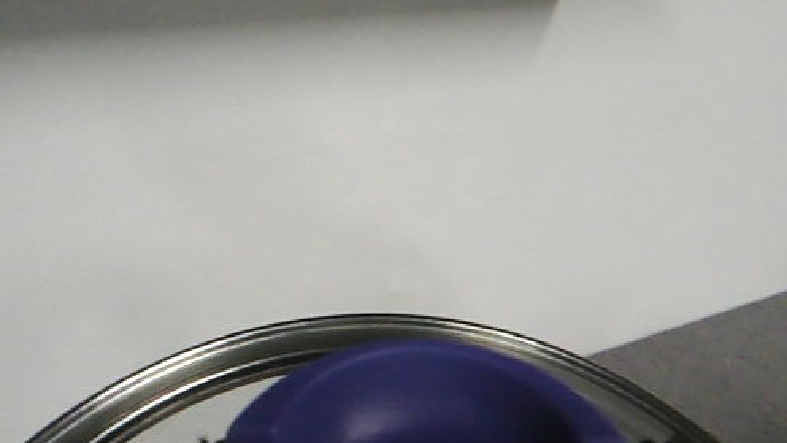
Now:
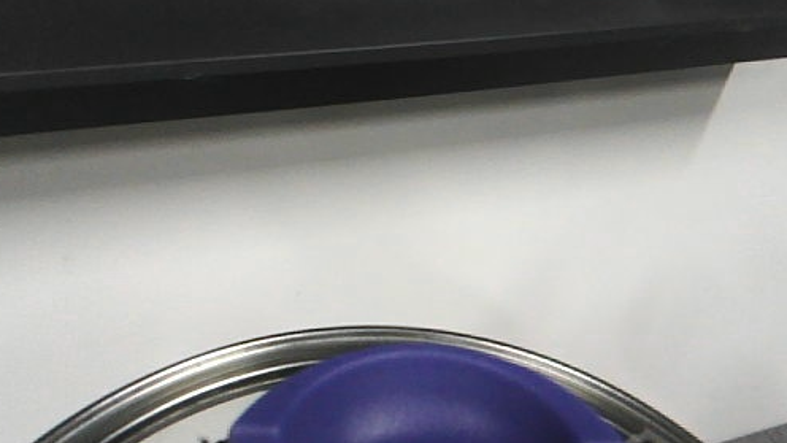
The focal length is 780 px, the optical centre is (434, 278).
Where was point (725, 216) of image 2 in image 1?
[573, 121]
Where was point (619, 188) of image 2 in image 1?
[457, 84]
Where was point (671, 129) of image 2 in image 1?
[514, 18]
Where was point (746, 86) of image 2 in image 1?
out of view
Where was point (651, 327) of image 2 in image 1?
[495, 242]
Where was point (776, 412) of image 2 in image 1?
[623, 328]
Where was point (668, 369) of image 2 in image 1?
[514, 286]
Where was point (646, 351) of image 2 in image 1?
[490, 267]
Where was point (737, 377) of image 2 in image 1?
[584, 293]
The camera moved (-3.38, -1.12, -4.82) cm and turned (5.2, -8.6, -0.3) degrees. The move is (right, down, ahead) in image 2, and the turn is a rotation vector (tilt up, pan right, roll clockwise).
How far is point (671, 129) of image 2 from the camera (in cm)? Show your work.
Match in image 1: (514, 18)
Lens distortion: small
With the camera's turn undone = (514, 18) rotated by (-5.2, 8.6, 0.3) degrees = (633, 90)
Parallax in y = 90 - 129 = -39 px
Pixels from centre = 90 - 278 = -188 px
Depth = (focal length * move down - pixels from centre * move ahead) / parallax = (780 * (-1.12) - (-188) * (-4.82)) / (-39) = (-873.6 - 906.16) / (-39) = -1779.76 / (-39) = 45.6 cm
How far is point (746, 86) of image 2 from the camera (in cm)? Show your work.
Match in image 1: out of view, so can't triangulate
Depth ~ 46.3 cm
